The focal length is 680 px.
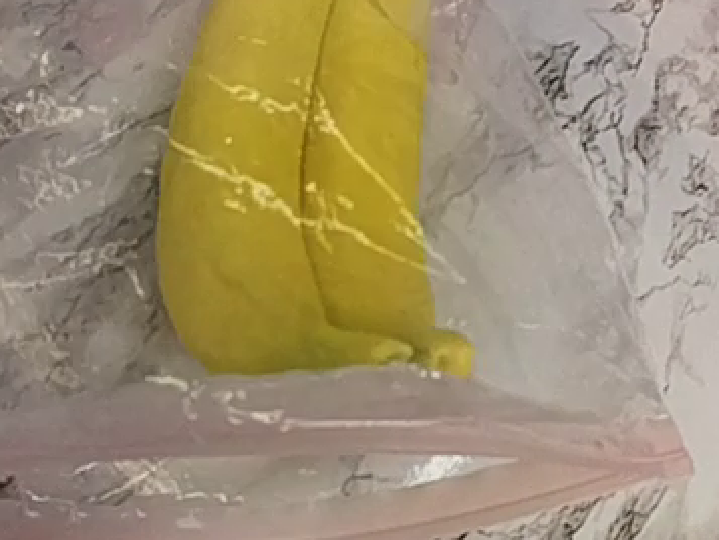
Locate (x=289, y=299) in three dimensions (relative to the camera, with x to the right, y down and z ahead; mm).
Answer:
(-16, 7, 155)

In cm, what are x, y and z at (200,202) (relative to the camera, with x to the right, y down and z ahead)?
(-3.6, -1.5, 15.1)

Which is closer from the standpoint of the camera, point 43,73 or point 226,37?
point 226,37

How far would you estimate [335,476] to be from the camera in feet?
0.620

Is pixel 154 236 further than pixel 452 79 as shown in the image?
No

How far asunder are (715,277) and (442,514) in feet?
0.571

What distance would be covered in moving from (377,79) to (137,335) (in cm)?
9.2

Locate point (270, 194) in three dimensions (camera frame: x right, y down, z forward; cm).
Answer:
(-2.1, -1.8, 15.7)

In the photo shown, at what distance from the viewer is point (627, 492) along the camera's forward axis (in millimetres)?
231

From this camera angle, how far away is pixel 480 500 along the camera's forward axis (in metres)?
0.205

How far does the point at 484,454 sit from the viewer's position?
209 millimetres

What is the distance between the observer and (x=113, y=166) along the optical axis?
18.3 cm

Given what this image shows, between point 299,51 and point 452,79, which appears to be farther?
point 452,79

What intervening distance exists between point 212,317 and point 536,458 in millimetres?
125

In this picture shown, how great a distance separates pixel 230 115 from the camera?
0.155 meters

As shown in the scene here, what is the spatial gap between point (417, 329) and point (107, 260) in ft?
0.279

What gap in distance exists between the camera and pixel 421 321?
0.165 m

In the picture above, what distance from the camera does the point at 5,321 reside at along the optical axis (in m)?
0.162

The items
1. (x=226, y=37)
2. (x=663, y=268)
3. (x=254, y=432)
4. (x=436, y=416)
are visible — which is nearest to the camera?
(x=226, y=37)

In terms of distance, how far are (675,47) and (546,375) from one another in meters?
0.194

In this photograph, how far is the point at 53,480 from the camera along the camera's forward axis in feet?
0.517

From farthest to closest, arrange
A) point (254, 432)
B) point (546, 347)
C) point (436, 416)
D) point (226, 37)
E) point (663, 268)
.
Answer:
point (663, 268) > point (546, 347) > point (436, 416) > point (254, 432) > point (226, 37)

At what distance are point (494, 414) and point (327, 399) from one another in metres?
0.062
